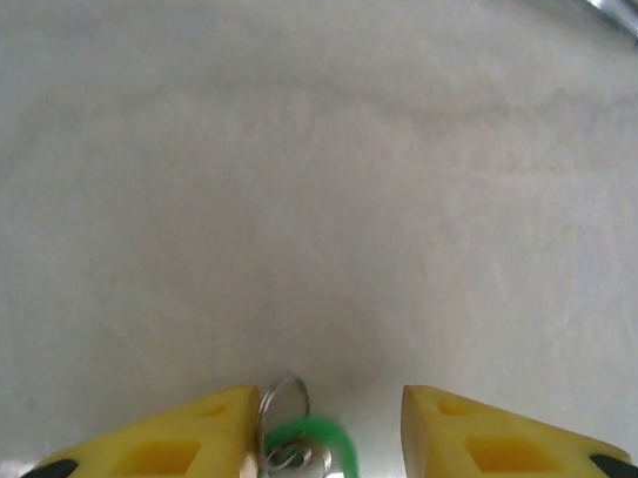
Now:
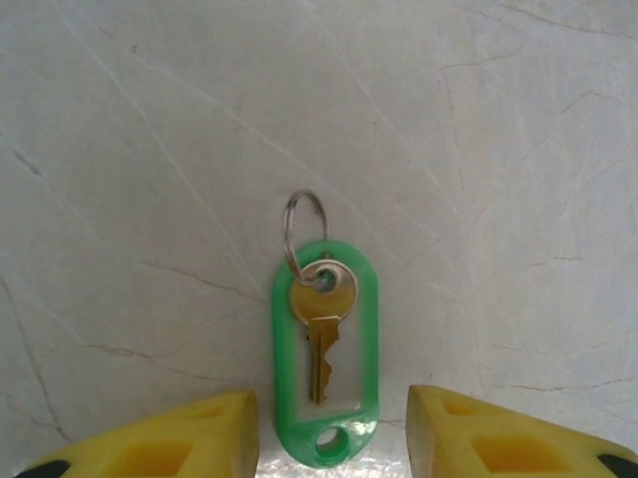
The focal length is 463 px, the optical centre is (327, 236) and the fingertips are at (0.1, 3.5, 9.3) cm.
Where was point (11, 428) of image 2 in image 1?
out of view
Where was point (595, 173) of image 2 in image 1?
[582, 302]
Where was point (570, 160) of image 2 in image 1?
[554, 295]
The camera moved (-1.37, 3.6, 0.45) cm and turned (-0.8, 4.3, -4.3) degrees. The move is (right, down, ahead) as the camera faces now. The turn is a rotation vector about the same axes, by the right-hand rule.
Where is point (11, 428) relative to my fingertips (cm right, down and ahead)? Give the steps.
Match in image 1: out of view, so can't triangulate
Estimated depth ≈ 7.8 cm
Right of the camera = (x − centre x) × depth ÷ focal length = (11 − 327) × 7.8 ÷ 463 = -5.3 cm
Down from the camera = (y − centre y) × depth ÷ focal length = (428 − 236) × 7.8 ÷ 463 = 3.2 cm
From the fingertips = (right, down, depth) − fingertips = (-5.3, 3.2, 7.8) − (0.1, 3.5, 9.3) = (-5.4, -0.3, -1.5) cm
Between the fingers? no
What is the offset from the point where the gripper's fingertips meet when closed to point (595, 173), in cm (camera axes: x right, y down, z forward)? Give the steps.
Match in image 1: (582, 302)
Lens distortion: small
Corrected for the turn = (582, 302) rotated by (0.8, -4.3, 4.3) degrees = (533, 310)
Disparity in y = 310 − 173 = 137 px
Pixels from centre = 310 − 236 = 74 px
Depth = (focal length × move down − pixels from centre × move ahead) ÷ disparity = (463 × 3.6 − 74 × 0.45) ÷ 137 = (1666.8 − 33.3) ÷ 137 = 1633.5 ÷ 137 = 11.9 cm
Right of the camera = (x − centre x) × depth ÷ focal length = (595 − 327) × 11.9 ÷ 463 = 6.9 cm
Down from the camera = (y − centre y) × depth ÷ focal length = (173 − 236) × 11.9 ÷ 463 = -1.6 cm
From the fingertips = (right, down, depth) − fingertips = (6.9, -1.6, 11.9) − (0.1, 3.5, 9.3) = (6.8, -5.1, 2.6) cm
Between the fingers? no
